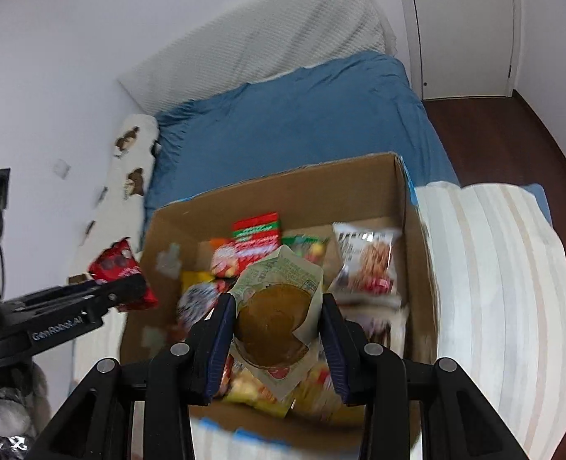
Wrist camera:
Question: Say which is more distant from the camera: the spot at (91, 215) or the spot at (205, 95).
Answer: the spot at (205, 95)

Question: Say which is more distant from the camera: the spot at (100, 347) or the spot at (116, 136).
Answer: the spot at (116, 136)

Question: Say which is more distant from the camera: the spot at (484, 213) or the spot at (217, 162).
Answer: the spot at (217, 162)

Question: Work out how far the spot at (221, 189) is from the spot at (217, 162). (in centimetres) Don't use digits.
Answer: seventy-eight centimetres

